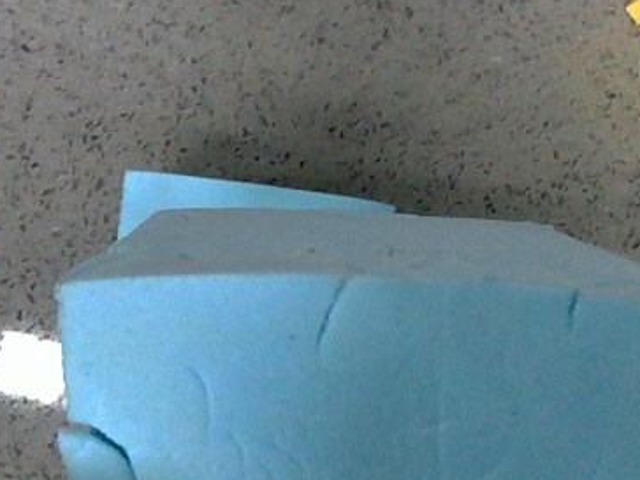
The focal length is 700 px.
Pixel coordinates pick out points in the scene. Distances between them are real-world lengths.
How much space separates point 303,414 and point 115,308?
0.019m

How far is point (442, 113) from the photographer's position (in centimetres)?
22.4

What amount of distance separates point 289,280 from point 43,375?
17.2 centimetres

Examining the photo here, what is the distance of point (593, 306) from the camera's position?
62mm

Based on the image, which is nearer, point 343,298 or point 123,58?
point 343,298

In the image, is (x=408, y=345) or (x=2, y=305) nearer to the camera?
(x=408, y=345)

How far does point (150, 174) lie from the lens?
156 mm

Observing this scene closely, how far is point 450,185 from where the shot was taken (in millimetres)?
223

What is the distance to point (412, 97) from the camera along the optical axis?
0.223 metres

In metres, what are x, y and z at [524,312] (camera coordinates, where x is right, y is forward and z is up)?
(0.018, 0.061, -0.006)

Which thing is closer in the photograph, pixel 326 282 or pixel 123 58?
pixel 326 282

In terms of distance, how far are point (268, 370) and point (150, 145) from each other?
164 mm

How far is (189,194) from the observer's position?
0.516 ft

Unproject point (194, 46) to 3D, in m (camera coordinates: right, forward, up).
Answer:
(-0.038, 0.215, 0.058)

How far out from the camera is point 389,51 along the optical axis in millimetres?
222

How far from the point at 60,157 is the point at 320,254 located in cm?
16.1

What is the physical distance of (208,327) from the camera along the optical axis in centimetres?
6.1

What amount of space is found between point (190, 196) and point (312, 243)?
0.086 meters

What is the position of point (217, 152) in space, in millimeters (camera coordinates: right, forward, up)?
(-32, 215, 27)

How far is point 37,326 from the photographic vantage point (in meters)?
0.207

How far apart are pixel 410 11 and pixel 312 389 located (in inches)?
7.28
